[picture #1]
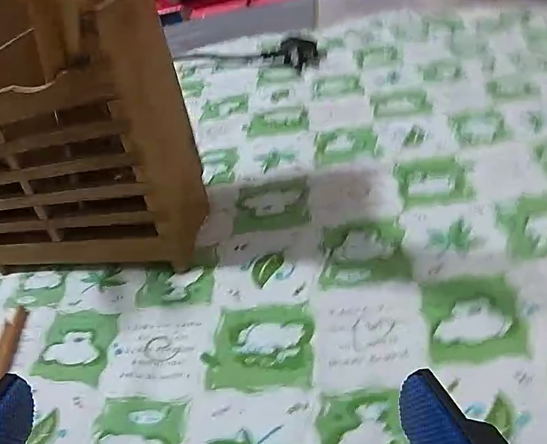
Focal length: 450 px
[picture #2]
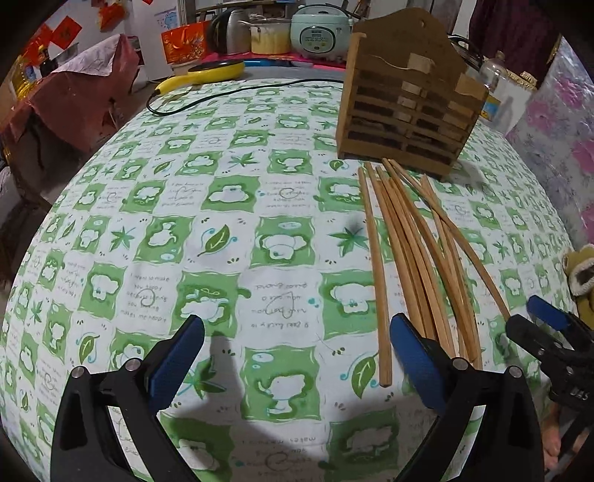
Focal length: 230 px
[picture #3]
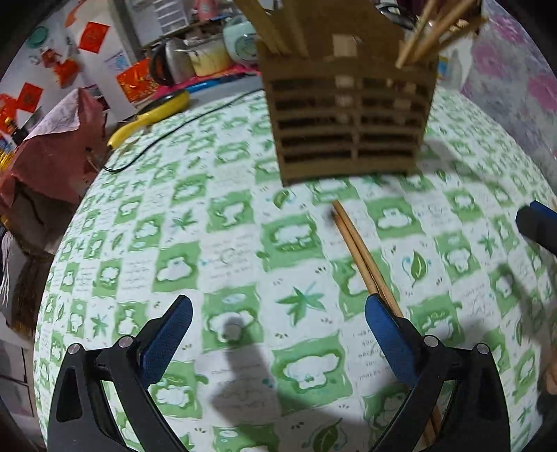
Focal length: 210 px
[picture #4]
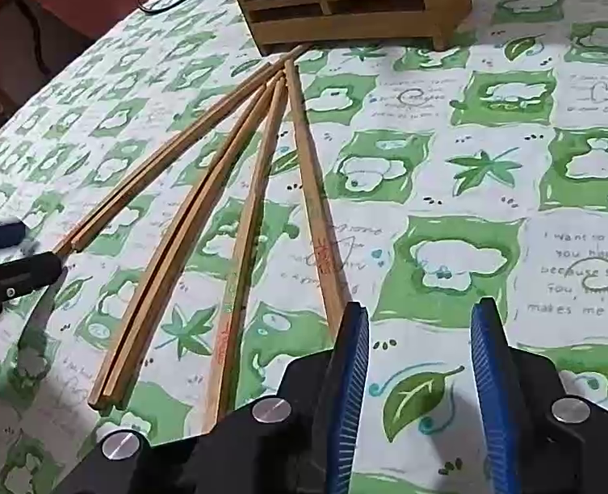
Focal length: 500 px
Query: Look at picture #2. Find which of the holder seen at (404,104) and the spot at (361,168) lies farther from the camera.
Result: The spot at (361,168)
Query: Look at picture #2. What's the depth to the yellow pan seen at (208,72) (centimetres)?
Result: 38cm
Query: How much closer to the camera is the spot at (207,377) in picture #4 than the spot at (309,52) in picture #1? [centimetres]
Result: 23cm
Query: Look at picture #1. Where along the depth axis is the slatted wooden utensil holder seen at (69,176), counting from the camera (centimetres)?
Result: 21cm
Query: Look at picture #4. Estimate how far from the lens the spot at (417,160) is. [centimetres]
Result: 20cm
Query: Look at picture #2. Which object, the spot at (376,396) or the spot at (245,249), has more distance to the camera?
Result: The spot at (245,249)
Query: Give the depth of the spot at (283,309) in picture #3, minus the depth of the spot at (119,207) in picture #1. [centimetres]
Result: -8cm
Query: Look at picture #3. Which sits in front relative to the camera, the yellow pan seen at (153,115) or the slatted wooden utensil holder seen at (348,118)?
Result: The slatted wooden utensil holder
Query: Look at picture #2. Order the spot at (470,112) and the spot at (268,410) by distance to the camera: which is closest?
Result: The spot at (268,410)
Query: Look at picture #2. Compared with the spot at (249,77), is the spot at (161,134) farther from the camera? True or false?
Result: False
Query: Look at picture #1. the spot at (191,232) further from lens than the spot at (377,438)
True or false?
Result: True
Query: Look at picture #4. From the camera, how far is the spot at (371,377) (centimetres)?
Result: 15cm
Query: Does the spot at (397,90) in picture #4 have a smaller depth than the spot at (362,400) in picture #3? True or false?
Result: False
